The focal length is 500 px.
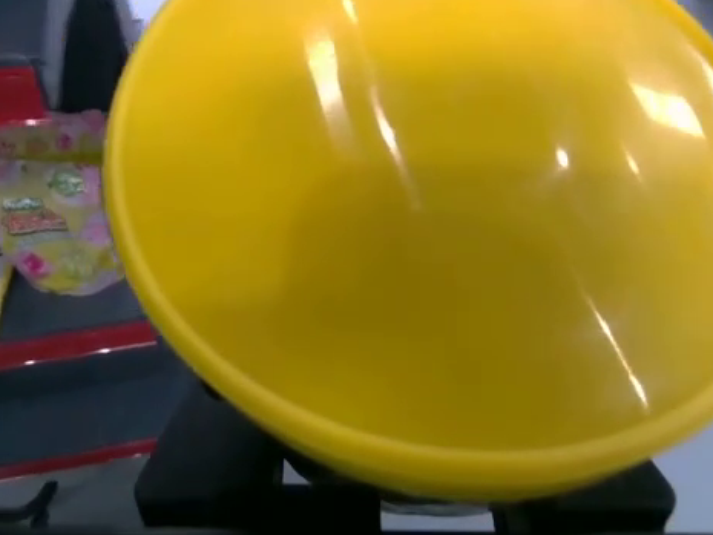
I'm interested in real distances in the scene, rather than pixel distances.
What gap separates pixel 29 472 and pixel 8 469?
1.53 inches

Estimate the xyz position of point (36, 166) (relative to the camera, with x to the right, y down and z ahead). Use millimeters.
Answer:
(-375, -118, 567)

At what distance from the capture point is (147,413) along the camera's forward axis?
1.01 meters

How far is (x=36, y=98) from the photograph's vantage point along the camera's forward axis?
13.83 inches

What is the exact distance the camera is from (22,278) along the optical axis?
68.9 centimetres

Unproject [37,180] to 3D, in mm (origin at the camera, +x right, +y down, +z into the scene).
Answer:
(-375, -103, 569)

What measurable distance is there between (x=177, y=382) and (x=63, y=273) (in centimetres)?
45.1

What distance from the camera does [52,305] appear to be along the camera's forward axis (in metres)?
0.68

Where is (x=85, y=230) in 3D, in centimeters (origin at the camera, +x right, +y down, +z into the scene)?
(-33.9, -4.6, 60.9)

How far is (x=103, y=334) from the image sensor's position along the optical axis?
683 millimetres

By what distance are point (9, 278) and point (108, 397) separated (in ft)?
1.37

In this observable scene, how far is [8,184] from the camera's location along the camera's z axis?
570mm

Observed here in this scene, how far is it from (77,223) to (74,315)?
0.15 m

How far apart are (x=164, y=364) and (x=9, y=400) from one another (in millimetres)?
305

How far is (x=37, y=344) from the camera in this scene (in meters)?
0.66

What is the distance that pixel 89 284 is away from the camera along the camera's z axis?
2.235 feet

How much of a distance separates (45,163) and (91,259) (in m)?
0.14

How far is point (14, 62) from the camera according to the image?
1.108 feet
